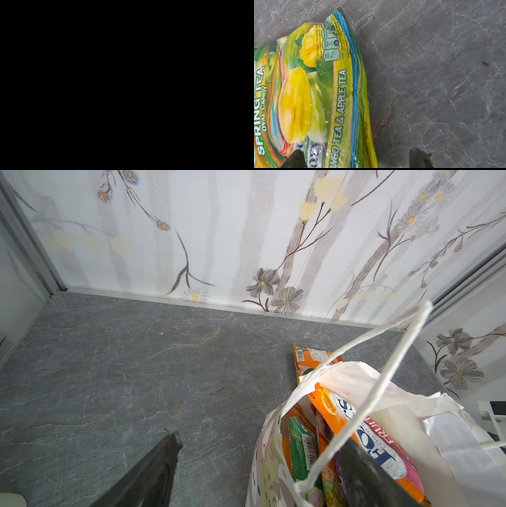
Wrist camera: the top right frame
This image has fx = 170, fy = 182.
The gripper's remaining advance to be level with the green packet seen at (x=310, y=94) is 0.039m.
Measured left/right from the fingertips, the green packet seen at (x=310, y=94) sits 0.030m to the left.
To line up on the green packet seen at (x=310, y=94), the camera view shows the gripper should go up.
